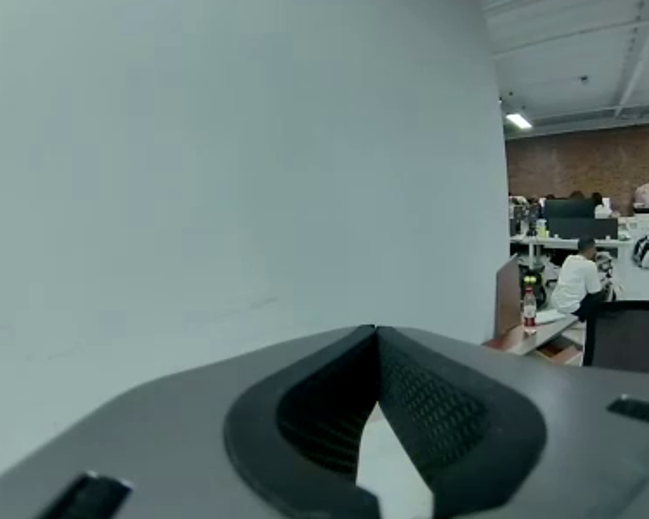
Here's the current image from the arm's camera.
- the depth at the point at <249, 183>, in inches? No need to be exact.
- Its depth is about 16 in.
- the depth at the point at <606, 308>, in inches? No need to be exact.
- Its depth is about 28 in.
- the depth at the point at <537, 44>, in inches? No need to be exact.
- Its depth is about 58 in.
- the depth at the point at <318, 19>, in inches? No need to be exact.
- Its depth is about 16 in.
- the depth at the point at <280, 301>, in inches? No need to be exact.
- Its depth is about 19 in.
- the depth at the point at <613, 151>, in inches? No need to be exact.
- Its depth is about 115 in.
